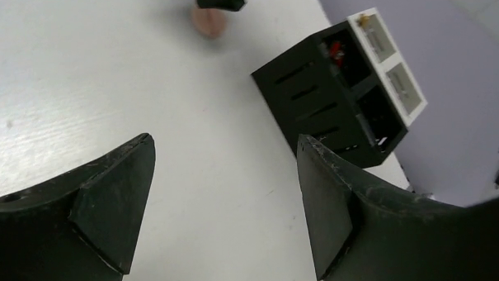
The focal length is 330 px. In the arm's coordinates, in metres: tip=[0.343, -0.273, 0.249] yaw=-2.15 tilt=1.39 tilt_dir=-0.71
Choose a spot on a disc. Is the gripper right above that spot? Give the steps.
Disc: at (210, 21)
Where the gripper would land: (92, 205)
Gap right in the image ~ 0.108 m
Gap up in the image ~ 0.273 m
Image right, in the arm's axes = (cos(yaw), sin(yaw)) = (cos(-2.15), sin(-2.15)) = (-0.547, -0.837)
Image up, in the arm's axes = (-sin(yaw), cos(yaw)) = (0.837, -0.547)
Move = gap right * image right + gap up * image up = 0.108 * (-0.547, -0.837) + 0.273 * (0.837, -0.547) = (0.169, -0.240) m
Goal = tip + move = (0.343, -0.273) + (0.169, -0.240) = (0.512, -0.513) m
Distance to move = sqrt(0.169**2 + (-0.240)**2) = 0.294 m
Lined up (within 0.02 m)? 0.294 >= 0.02, so no
